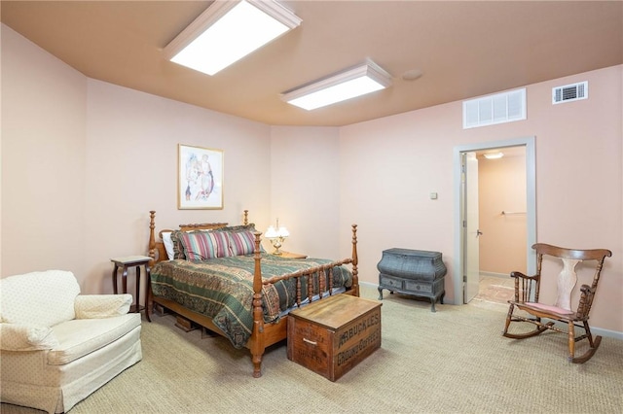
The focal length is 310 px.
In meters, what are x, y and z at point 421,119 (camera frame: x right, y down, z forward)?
(1.64, -1.32, 4.59)

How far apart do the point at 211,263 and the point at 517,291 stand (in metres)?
3.32

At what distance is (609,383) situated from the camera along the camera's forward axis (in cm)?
235

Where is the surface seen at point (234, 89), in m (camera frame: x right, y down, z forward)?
(-0.96, -1.46, 3.80)

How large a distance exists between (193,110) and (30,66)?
75.4 inches

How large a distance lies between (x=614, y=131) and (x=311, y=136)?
156 inches

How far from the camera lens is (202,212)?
4605 mm

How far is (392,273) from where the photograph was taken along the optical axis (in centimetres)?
426

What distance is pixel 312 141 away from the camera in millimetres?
5559

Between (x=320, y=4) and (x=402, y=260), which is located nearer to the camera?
(x=320, y=4)

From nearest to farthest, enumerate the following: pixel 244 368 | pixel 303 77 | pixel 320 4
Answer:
pixel 320 4
pixel 244 368
pixel 303 77

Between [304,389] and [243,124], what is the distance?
410 centimetres

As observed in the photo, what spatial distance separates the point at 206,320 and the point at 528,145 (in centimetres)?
416

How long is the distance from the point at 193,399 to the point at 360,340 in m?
1.38

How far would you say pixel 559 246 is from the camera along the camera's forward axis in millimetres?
3490

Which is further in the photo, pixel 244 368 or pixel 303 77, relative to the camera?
pixel 303 77

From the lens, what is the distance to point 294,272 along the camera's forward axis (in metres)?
2.90

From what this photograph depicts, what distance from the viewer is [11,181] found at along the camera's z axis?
2.59 metres

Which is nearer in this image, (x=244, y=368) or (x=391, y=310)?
(x=244, y=368)

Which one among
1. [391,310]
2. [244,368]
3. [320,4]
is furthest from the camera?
[391,310]

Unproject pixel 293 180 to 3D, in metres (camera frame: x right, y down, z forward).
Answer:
(-0.33, -0.48, 5.54)

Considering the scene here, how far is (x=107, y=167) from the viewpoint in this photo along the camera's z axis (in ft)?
12.1

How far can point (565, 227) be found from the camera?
3.46 meters
